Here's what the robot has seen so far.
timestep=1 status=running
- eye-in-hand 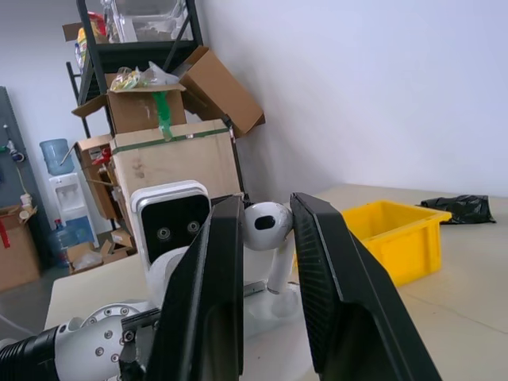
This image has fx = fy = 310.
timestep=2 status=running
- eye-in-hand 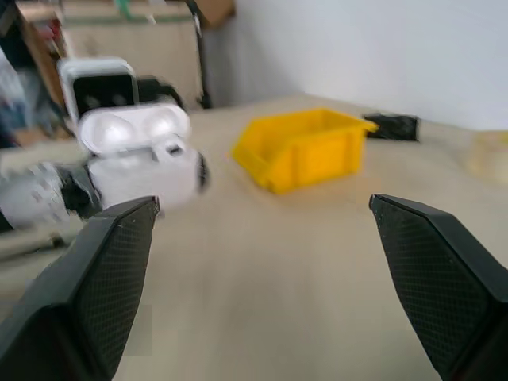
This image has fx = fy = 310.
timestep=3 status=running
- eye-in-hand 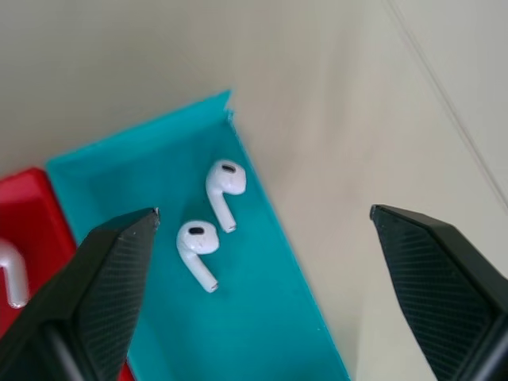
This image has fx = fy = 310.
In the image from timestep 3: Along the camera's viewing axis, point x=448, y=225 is seven centimetres out.
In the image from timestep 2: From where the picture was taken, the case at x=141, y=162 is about sixteen centimetres away.
